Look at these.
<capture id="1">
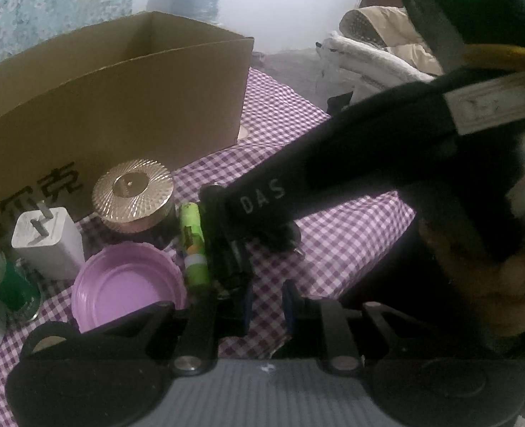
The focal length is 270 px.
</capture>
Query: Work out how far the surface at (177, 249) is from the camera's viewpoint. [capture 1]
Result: Along the camera's viewing axis, the surface at (177, 249) is 18 centimetres out.
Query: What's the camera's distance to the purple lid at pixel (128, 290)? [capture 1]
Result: Looking through the camera, the purple lid at pixel (128, 290) is about 16 centimetres away.
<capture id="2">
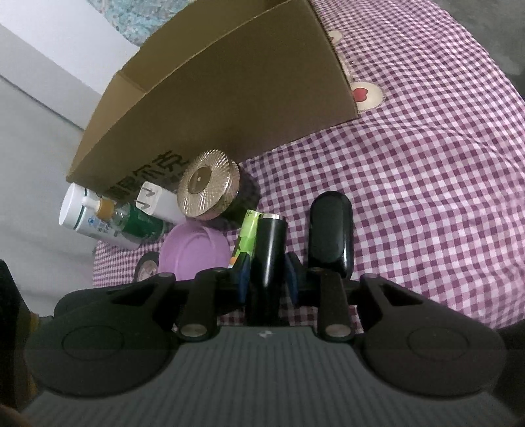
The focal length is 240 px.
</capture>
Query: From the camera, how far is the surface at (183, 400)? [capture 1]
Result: Measured from the camera, the surface at (183, 400) is 4 centimetres away.
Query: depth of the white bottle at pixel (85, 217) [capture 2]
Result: Along the camera's viewing axis, the white bottle at pixel (85, 217) is 22 centimetres out.
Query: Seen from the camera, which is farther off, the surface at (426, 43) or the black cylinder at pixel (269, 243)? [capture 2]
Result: Checking the surface at (426, 43) against the black cylinder at pixel (269, 243), the farther from the camera turns out to be the surface at (426, 43).
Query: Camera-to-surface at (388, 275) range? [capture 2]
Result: From the lens, the surface at (388, 275) is about 13 centimetres away.
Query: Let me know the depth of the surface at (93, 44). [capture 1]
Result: From the look of it, the surface at (93, 44) is 24 centimetres from the camera.
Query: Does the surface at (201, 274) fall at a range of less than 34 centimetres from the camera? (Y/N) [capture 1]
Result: Y
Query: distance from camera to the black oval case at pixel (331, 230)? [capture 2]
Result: Along the camera's viewing axis, the black oval case at pixel (331, 230) is 15 centimetres out.
